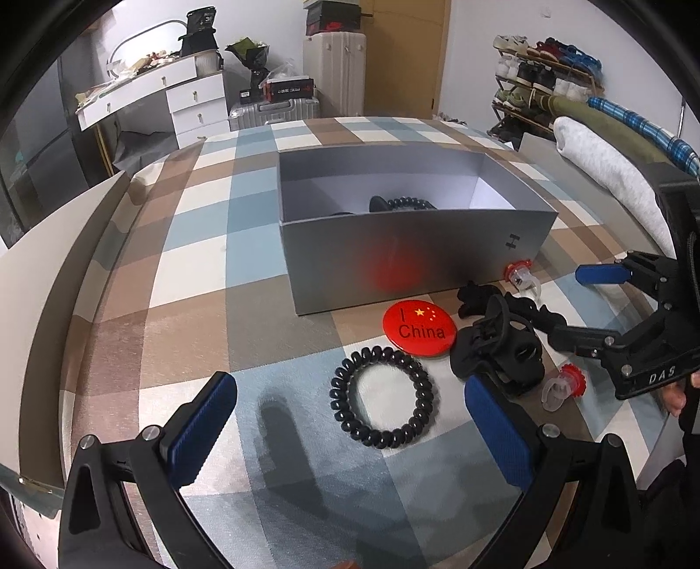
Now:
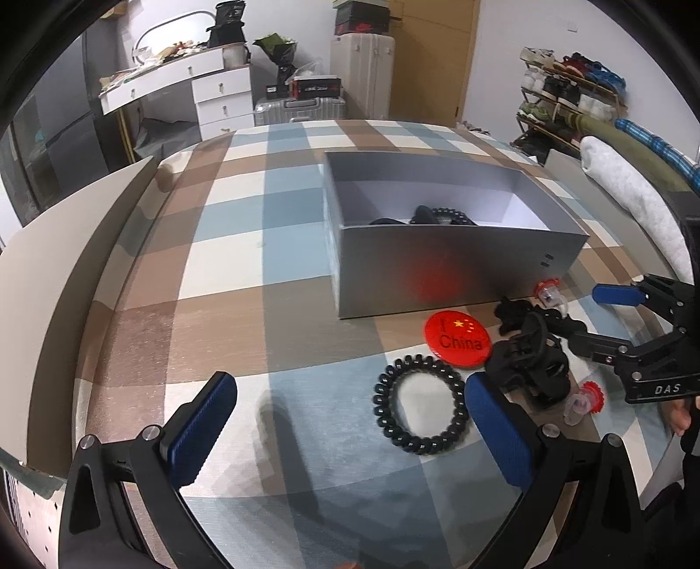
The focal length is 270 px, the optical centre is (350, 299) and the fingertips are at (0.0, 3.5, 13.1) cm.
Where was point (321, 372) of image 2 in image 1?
[280, 369]
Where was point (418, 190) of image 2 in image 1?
[380, 181]
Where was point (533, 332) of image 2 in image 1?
[496, 315]
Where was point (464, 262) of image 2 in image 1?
[419, 248]
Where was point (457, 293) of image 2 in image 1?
[418, 281]
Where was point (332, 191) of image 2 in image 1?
[280, 190]
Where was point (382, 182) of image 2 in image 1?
[341, 177]
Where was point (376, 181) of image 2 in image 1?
[334, 177]
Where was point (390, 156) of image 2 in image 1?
[348, 150]
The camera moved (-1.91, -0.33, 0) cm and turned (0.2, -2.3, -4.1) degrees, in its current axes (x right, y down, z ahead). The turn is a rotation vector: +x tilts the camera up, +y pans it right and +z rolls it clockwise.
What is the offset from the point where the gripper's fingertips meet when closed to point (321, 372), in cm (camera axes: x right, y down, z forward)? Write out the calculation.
Same point in image 1: (280, 369)
Lens distortion: too large to triangulate
Depth by eye: about 13.8 cm
Right of the camera: about -1.5 cm
Down from the camera: about 3.9 cm
Offset = (right, down, depth) - fingertips = (-1.5, 3.9, 13.8) - (0.0, 3.5, 13.1) = (-1.5, 0.4, 0.7) cm
Between the fingers? maybe
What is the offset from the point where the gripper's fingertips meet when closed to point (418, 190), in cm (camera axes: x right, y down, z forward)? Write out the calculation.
Same point in image 1: (380, 181)
Lens distortion: too large to triangulate
Depth by eye: about 20.4 cm
Right of the camera: about 5.6 cm
Down from the camera: about -9.0 cm
Offset = (right, down, depth) - fingertips = (5.6, -9.0, 20.4) - (0.0, 3.5, 13.1) = (5.6, -12.5, 7.3) cm
Between the fingers? no
